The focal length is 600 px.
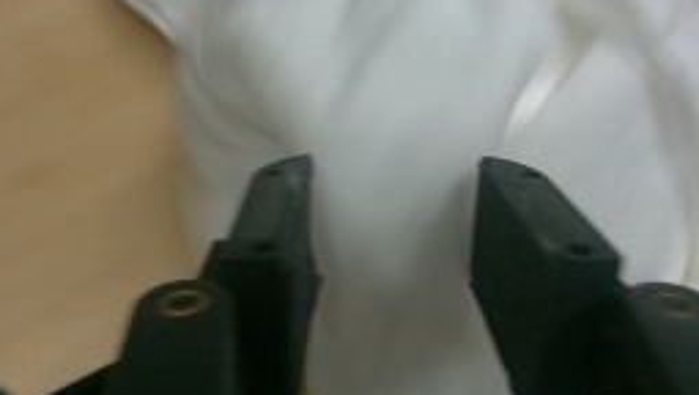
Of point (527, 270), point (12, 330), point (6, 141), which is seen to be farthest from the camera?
point (6, 141)

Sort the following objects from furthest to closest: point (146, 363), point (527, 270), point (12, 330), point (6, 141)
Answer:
point (6, 141) > point (12, 330) > point (527, 270) > point (146, 363)

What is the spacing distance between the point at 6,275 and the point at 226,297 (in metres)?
0.178

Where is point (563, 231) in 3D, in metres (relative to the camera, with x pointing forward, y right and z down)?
(0.083, 0.030, 0.005)

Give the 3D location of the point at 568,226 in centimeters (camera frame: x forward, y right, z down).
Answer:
(8.5, 3.1, 0.4)

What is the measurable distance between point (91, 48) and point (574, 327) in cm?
26.6

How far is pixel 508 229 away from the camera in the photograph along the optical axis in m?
0.093

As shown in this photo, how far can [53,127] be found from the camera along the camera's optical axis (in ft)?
0.825

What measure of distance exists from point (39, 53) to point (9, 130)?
47mm

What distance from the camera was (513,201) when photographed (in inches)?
3.65

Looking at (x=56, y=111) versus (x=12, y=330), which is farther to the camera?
(x=56, y=111)

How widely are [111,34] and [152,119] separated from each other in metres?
0.062

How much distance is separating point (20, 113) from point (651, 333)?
0.264 m

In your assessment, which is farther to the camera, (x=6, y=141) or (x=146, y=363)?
(x=6, y=141)

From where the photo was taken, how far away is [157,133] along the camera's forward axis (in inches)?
9.81

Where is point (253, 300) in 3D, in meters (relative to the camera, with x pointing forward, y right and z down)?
(0.080, -0.013, 0.014)

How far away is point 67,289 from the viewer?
21.1 cm

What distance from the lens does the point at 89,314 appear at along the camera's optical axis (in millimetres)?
206

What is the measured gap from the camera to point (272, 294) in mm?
80

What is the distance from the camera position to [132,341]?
6.6 cm

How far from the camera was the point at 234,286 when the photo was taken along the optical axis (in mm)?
80
